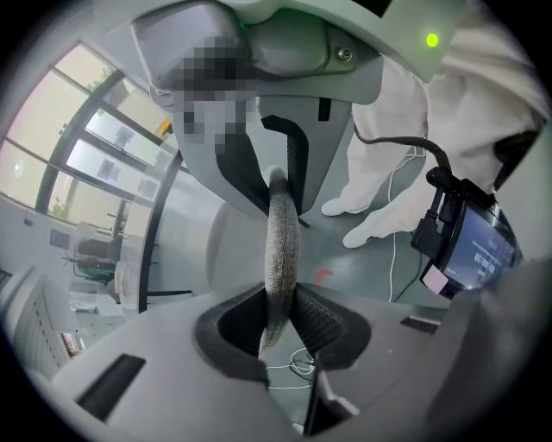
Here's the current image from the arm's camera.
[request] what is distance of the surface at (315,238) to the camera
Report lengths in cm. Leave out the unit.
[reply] 86.6
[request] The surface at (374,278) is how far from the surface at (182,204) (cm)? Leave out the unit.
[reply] 243.8
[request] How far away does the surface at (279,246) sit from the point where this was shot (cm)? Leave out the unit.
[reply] 8.6
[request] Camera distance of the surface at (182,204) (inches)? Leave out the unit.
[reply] 69.2
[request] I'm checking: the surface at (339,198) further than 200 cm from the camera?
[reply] nope
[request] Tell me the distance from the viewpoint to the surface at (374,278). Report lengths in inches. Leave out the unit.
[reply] 25.6
